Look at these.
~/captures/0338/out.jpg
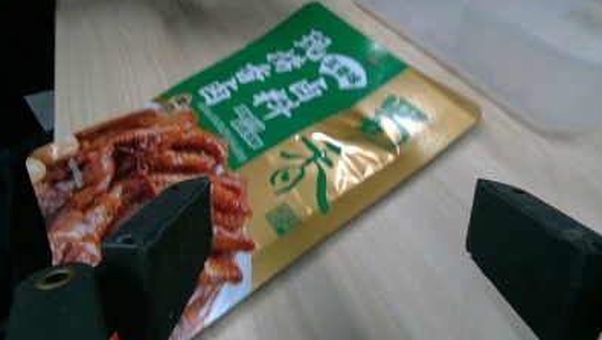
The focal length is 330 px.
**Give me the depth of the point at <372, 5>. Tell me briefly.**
About 10.3 in from the camera.

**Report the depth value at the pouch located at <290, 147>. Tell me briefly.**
Maybe 7.1 in.

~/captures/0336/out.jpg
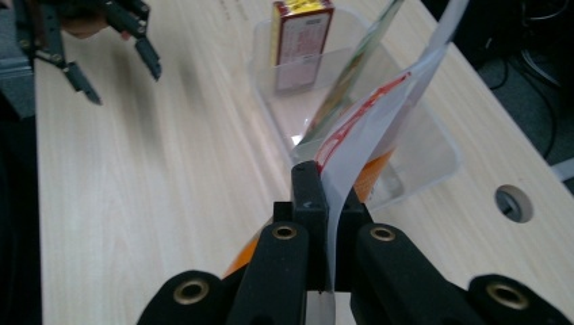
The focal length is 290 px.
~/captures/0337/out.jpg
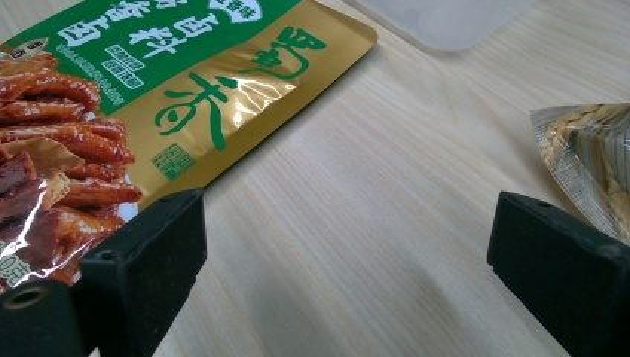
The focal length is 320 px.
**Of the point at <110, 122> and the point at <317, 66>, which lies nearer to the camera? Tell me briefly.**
Going with the point at <110, 122>.

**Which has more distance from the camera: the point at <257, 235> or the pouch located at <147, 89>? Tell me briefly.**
The pouch located at <147, 89>.

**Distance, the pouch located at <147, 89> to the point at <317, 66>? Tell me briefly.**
Just about 3.3 in.

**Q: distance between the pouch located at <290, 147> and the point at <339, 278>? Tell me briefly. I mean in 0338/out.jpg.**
approx 2.9 in

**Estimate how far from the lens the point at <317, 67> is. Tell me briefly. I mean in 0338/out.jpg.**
About 8.9 in from the camera.

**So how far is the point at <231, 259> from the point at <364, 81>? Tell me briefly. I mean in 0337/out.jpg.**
I'd say 4.4 in.

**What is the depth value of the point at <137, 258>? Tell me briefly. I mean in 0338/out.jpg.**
Approximately 2.5 in.

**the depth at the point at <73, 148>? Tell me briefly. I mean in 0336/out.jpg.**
Maybe 13.2 in.

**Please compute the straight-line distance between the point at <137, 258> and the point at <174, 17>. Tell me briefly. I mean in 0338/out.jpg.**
12.3 in

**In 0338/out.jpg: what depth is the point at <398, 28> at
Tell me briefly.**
Somewhere near 9.7 in.

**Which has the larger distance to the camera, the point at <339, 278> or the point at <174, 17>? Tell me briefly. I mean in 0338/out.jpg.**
It would be the point at <174, 17>.

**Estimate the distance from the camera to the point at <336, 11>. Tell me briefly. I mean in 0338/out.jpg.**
Its depth is about 11.2 in.

